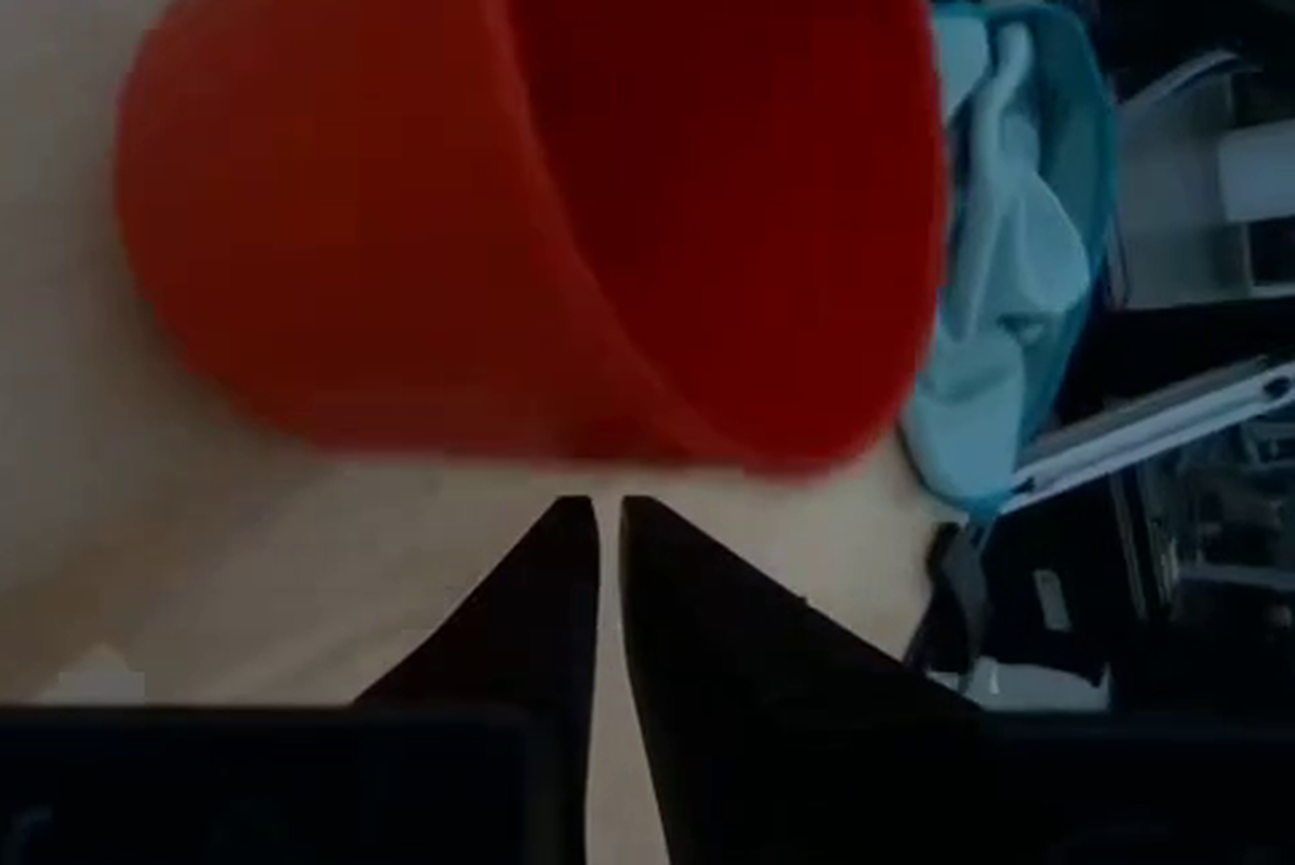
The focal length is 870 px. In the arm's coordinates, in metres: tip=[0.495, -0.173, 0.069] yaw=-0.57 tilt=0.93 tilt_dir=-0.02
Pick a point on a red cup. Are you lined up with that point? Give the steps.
Red cup: pixel (533, 301)
Going straight down, the gripper lands at: (313, 521)
Gap right in the image ≈ -0.032 m (measured parallel to the ground, though from here the point appears right of the landing spot)
Gap up in the image ≈ 0.024 m
Image right, in the arm's axes = (cos(yaw), sin(yaw)) = (cos(-0.57), sin(-0.57)) = (0.842, -0.540)
Image up, in the arm's axes = (-sin(yaw), cos(yaw)) = (0.540, 0.842)
Move = gap right * image right + gap up * image up = -0.032 * (0.842, -0.540) + 0.024 * (0.540, 0.842) = (-0.014, 0.037) m
Target = tip + move = (0.495, -0.173) + (-0.014, 0.037) = (0.481, -0.136) m
Length of the move = sqrt((-0.014)^2 + 0.037^2) = 0.040 m
Lined up (within 0.02 m)? 0.040 >= 0.02, so no
